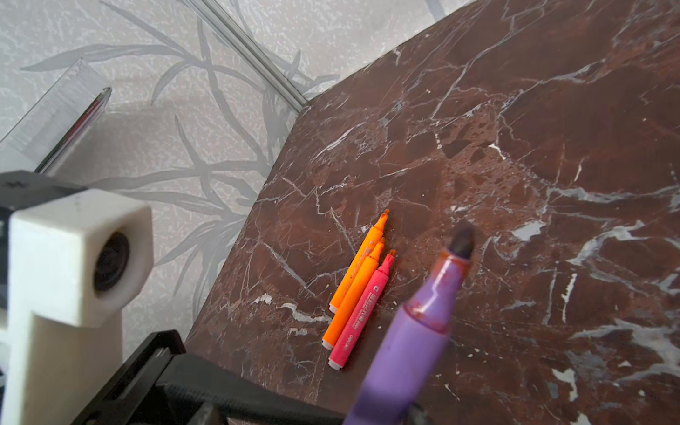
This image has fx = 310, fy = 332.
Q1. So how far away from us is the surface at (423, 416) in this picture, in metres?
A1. 0.082m

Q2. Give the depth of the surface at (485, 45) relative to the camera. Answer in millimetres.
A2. 422mm

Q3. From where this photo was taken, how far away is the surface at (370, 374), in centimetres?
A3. 9.6cm

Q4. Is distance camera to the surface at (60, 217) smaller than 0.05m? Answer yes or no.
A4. No

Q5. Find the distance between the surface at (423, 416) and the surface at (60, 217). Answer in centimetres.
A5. 10.6cm

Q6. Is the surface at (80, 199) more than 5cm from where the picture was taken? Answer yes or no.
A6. Yes

